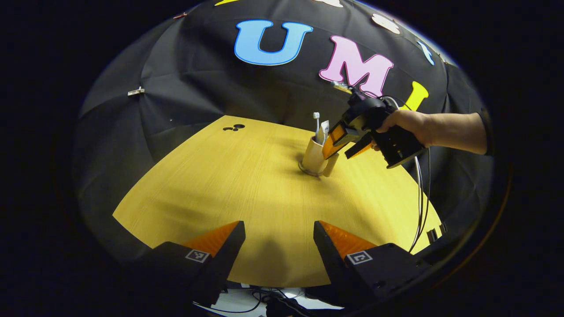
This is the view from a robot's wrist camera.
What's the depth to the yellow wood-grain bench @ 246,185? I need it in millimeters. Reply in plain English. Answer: The yellow wood-grain bench @ 246,185 has a depth from the camera of 339 mm.
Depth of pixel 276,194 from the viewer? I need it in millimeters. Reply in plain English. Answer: The estimated depth of pixel 276,194 from the camera is 332 mm.
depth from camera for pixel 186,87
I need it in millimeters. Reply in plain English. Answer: From the look of it, pixel 186,87 is 464 mm from the camera.
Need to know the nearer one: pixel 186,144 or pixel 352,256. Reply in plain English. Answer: Between pixel 186,144 and pixel 352,256, the one closer to the camera is pixel 352,256.
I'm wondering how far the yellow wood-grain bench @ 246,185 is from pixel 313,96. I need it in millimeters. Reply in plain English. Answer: distance from pixel 313,96 to the yellow wood-grain bench @ 246,185 is roughly 531 mm
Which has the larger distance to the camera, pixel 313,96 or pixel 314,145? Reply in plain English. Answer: Between pixel 314,145 and pixel 313,96, the one that lies farther from the camera is pixel 313,96.
